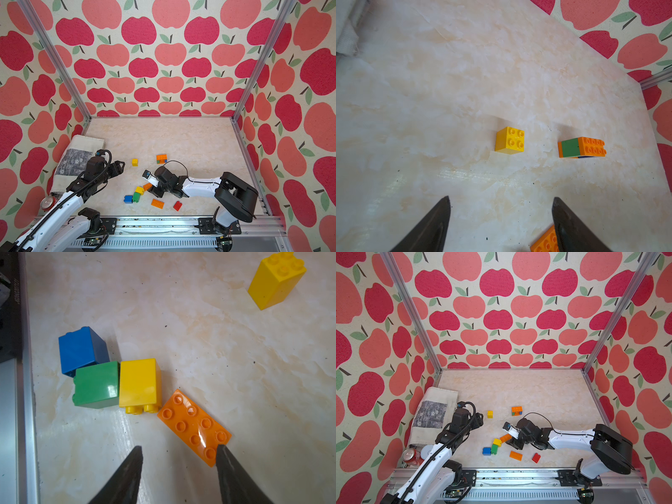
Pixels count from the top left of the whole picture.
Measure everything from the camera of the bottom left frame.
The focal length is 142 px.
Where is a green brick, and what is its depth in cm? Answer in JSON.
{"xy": [95, 385], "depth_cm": 12.4}
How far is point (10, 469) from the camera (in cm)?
13.8
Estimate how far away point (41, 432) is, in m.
0.146
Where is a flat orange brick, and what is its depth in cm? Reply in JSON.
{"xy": [194, 427], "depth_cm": 13.0}
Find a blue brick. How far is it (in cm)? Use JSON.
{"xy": [81, 349], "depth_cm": 13.6}
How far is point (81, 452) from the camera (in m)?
0.138
